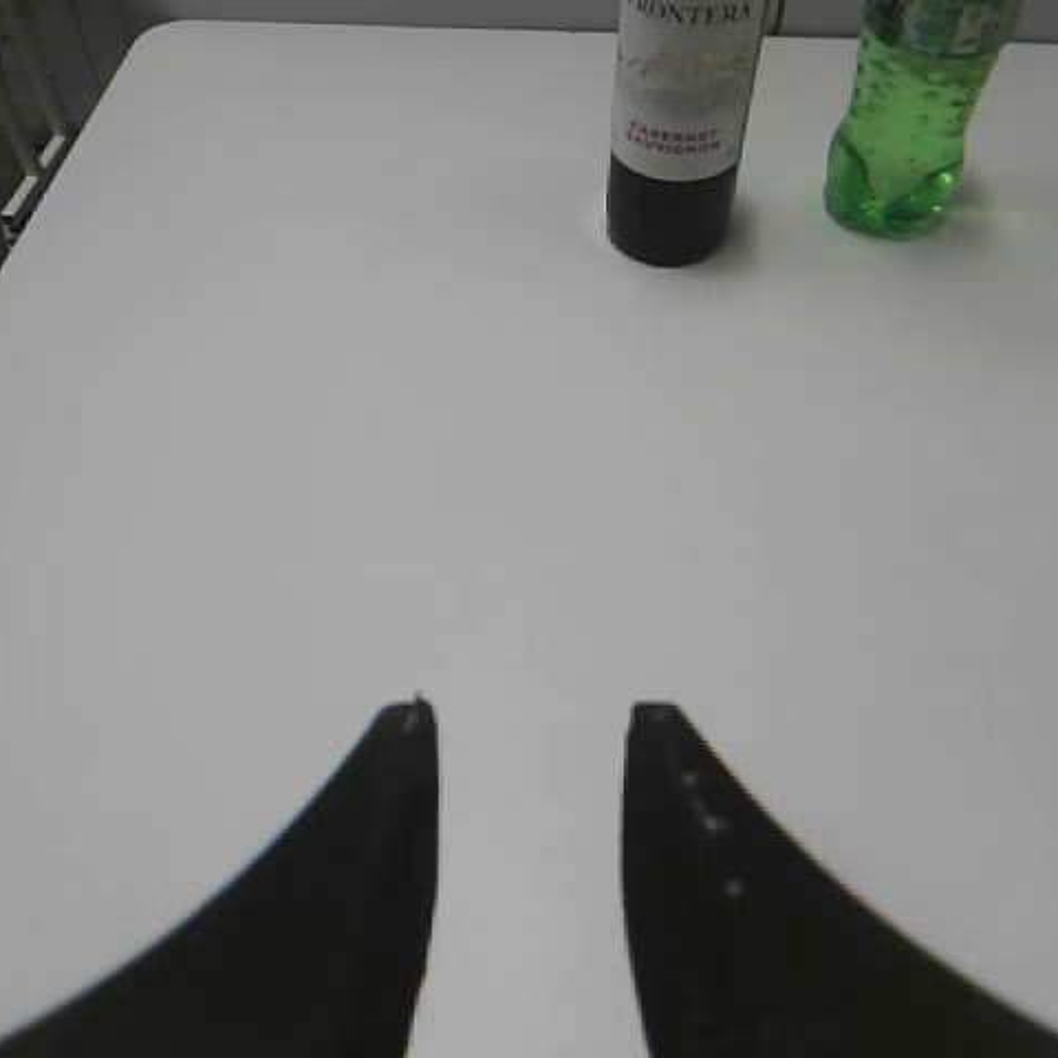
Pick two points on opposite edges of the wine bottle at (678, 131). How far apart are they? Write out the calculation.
Physical size ≈ 6.2 cm
Opposite edges: (611, 125), (743, 137)
Apparent size = √((743 − 611)² + (137 − 125)²) = 133 px
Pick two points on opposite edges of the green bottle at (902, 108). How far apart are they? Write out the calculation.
Physical size ≈ 5.7 cm
Opposite edges: (851, 96), (968, 124)
Apparent size = √((968 − 851)² + (124 − 96)²) = 120 px
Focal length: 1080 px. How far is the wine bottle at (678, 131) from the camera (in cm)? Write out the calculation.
Depth = focal length × physical size ÷ apparent size = 1080 × 6.2 ÷ 133 = 50.3 cm
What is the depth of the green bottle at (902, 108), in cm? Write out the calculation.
Depth = focal length × physical size ÷ apparent size = 1080 × 5.7 ÷ 120 = 51.3 cm
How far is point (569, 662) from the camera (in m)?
0.401
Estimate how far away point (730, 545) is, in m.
0.434
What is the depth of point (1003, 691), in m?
0.388
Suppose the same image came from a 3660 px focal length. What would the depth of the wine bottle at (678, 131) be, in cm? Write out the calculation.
Depth = focal length × physical size ÷ apparent size = 3660 × 6.2 ÷ 133 = 170.6 cm
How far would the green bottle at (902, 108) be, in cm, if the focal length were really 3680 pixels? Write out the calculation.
Depth = focal length × physical size ÷ apparent size = 3680 × 5.7 ÷ 120 = 174.8 cm
